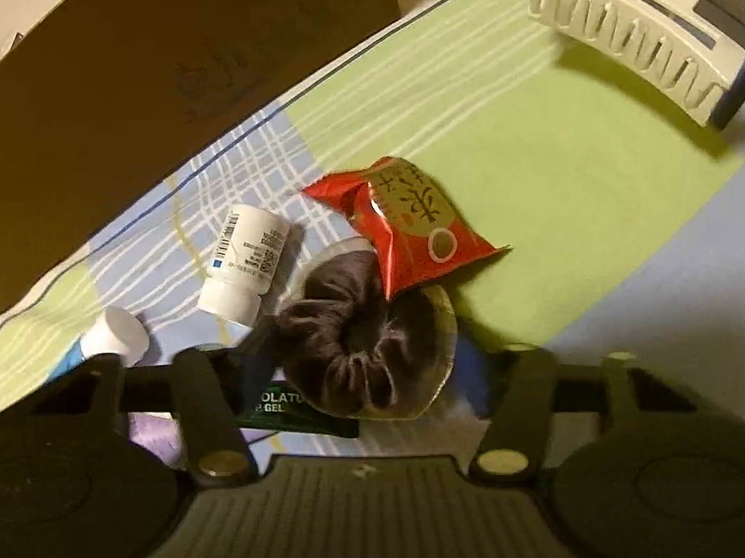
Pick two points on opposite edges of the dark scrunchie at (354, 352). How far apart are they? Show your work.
Physical size ≈ 5.1 cm
Edge pixels: (349, 252), (360, 411)
Size in the image = sqrt((360 - 349)^2 + (411 - 252)^2) = 159 px
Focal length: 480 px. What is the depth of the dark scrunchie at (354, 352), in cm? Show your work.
Depth = focal length * physical size / size in the image = 480 * 5.1 / 159 = 15.4 cm
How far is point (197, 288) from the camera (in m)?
0.209
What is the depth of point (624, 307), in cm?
14.8
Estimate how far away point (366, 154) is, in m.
0.211
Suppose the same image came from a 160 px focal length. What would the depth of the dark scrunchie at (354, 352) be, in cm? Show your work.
Depth = focal length * physical size / size in the image = 160 * 5.1 / 159 = 5.1 cm
